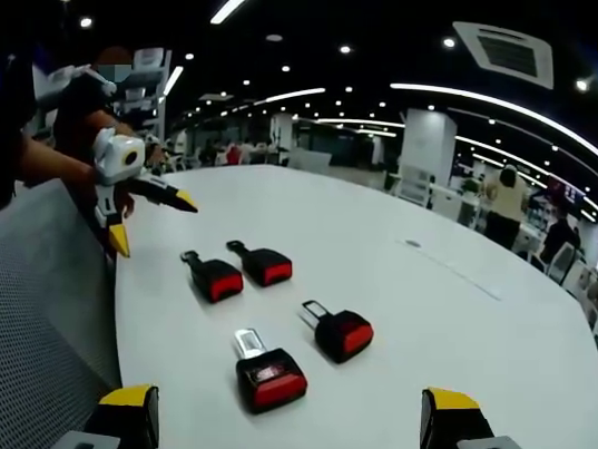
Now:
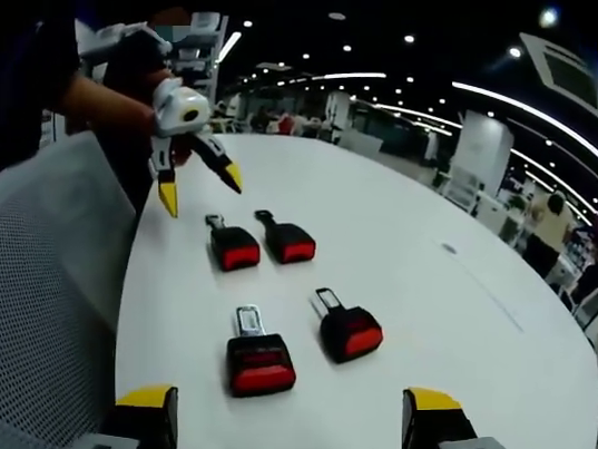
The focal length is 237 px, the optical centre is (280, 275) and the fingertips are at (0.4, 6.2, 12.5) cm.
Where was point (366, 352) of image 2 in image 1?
[362, 348]
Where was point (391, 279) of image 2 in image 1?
[367, 281]
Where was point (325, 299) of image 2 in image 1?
[313, 310]
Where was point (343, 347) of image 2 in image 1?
[341, 348]
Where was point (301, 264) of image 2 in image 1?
[282, 283]
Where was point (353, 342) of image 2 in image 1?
[349, 342]
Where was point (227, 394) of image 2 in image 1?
[247, 412]
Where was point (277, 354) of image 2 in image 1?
[285, 366]
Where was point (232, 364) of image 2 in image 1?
[245, 384]
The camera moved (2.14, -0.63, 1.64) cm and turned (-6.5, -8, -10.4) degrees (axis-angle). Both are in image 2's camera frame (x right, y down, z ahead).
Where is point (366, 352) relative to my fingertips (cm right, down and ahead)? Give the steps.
Same point in image 1: (362, 348)
Lens distortion: too large to triangulate
Depth by eye ~ 21.3 cm
Right of the camera ~ 8.5 cm
Down from the camera ~ 7.6 cm
From the fingertips = (right, down, depth) - fingertips = (8.5, 7.6, 21.3) - (0.4, 6.2, 12.5) = (8.1, 1.4, 8.8) cm
Between the fingers? no
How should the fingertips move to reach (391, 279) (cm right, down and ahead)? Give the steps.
Same point in image 1: (367, 281)
Lens distortion: too large to triangulate
Depth by eye ~ 32.5 cm
Right of the camera ~ 16.4 cm
Down from the camera ~ 0.5 cm
From the fingertips = (right, down, depth) - fingertips = (16.4, 0.5, 32.5) - (0.4, 6.2, 12.5) = (16.0, -5.7, 20.0) cm
Between the fingers? no
